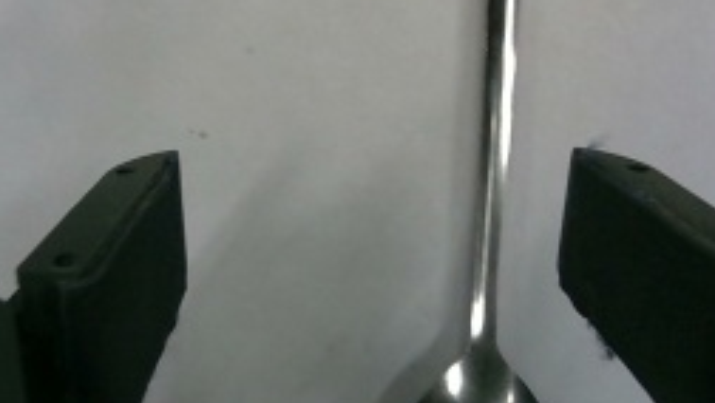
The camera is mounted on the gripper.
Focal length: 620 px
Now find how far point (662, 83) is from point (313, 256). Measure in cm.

9 centimetres

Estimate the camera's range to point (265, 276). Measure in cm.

13 centimetres

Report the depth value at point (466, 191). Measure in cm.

14 centimetres

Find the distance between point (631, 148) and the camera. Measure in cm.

14 centimetres

